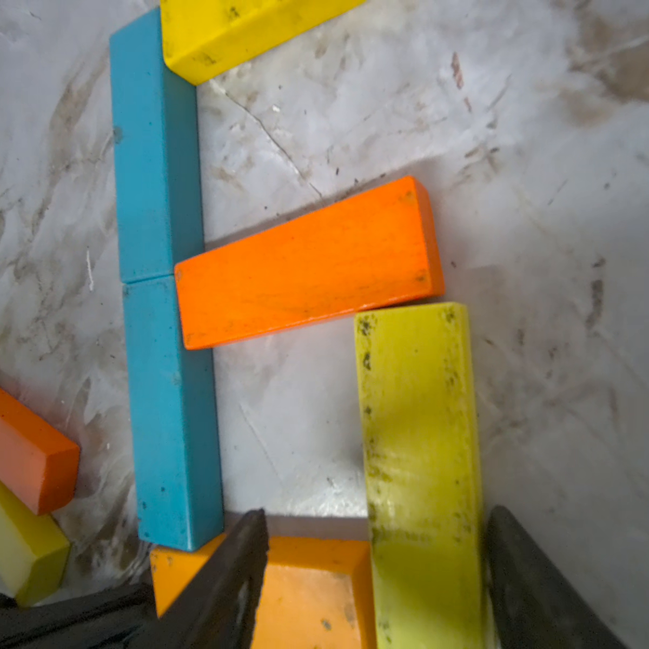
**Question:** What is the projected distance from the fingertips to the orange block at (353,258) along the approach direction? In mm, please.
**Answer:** Still 31 mm.

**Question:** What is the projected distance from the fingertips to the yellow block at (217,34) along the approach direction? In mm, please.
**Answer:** Still 79 mm.

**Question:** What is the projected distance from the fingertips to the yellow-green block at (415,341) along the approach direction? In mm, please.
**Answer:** Still 16 mm.

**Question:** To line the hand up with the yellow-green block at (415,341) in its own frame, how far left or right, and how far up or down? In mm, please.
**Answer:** Go 9 mm to the right and 44 mm up.

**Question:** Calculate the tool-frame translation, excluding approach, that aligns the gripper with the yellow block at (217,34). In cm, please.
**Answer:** Aligning the claw with the yellow block at (217,34) in the gripper's own frame takes 5.3 cm to the left and 11.3 cm up.

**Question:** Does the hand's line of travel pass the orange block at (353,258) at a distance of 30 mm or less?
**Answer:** no

